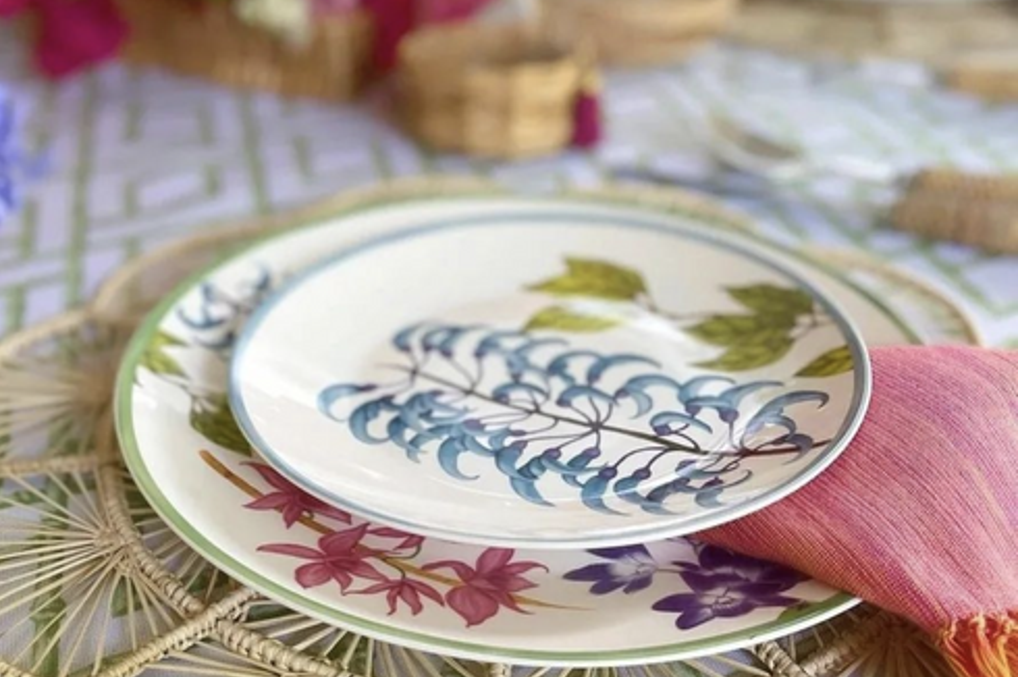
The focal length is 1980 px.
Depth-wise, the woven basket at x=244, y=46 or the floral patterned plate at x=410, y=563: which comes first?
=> floral patterned plate
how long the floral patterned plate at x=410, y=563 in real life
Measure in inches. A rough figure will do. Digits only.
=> 10
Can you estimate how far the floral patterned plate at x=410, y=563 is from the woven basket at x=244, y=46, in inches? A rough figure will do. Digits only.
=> 22
